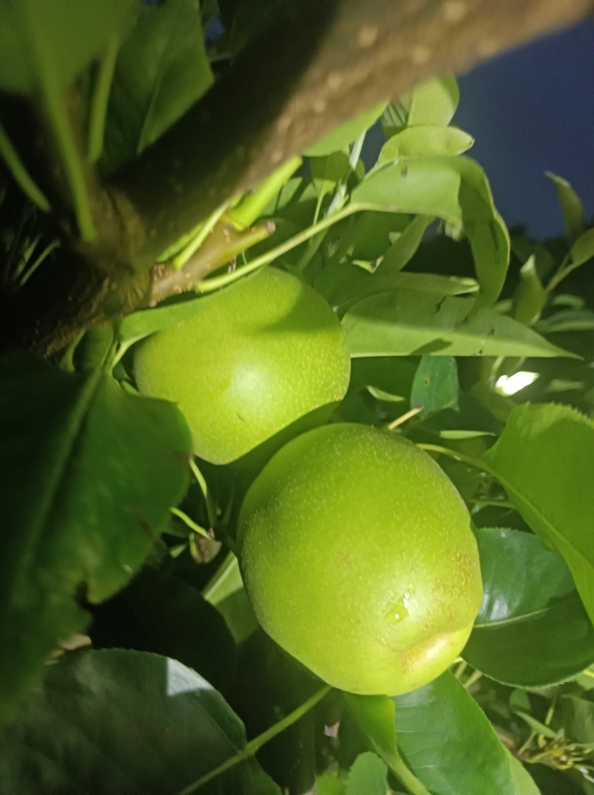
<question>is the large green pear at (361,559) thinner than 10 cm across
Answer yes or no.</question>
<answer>Yes</answer>
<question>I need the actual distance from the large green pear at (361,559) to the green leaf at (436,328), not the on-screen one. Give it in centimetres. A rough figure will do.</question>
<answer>It's about 8 cm.</answer>
